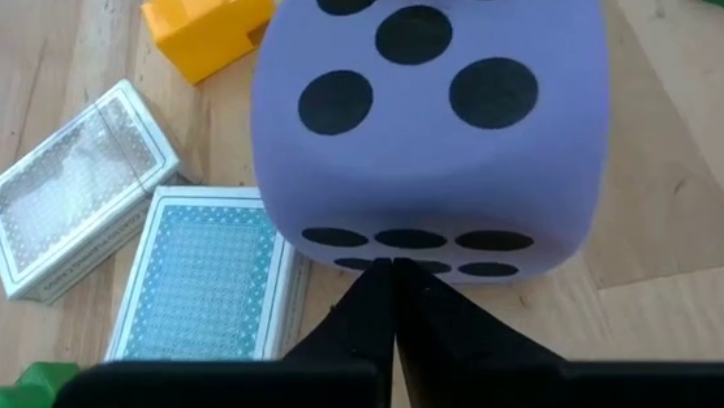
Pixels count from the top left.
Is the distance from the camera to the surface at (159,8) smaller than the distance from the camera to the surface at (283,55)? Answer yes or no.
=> No
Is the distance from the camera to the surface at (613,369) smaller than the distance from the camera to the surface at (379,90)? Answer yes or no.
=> Yes
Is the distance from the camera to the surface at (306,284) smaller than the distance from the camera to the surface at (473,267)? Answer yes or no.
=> No
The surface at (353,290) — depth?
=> Approximately 8.4 cm
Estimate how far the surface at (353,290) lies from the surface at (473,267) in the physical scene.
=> Approximately 4.3 cm
